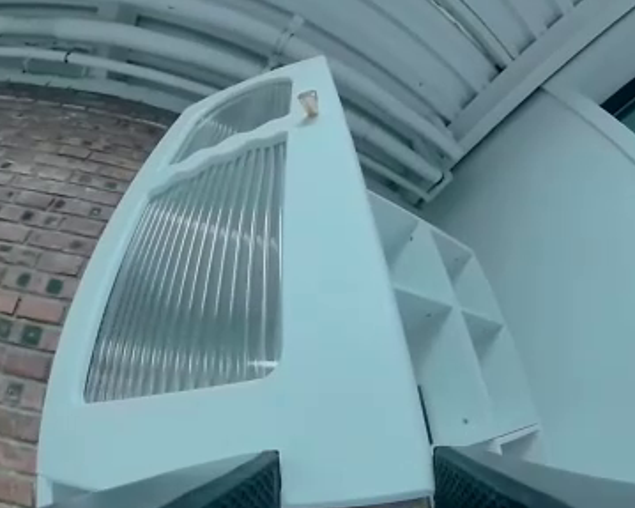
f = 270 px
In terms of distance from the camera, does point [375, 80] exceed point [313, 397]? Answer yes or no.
yes
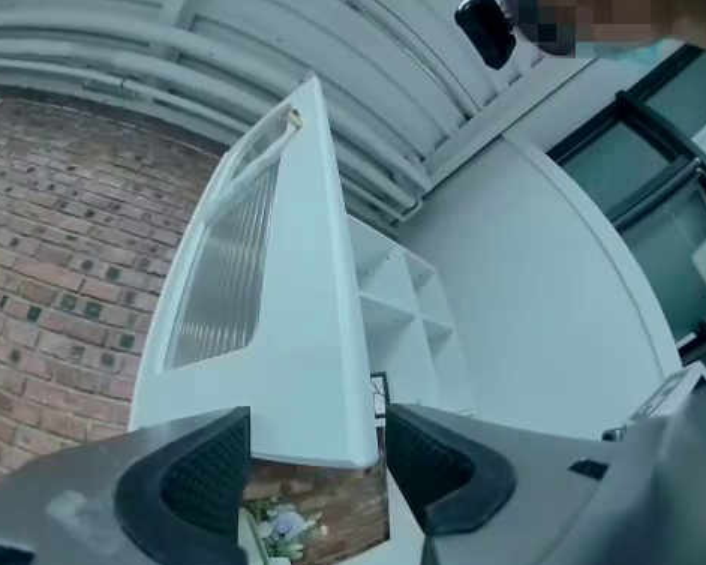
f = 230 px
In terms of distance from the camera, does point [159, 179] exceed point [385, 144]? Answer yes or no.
no
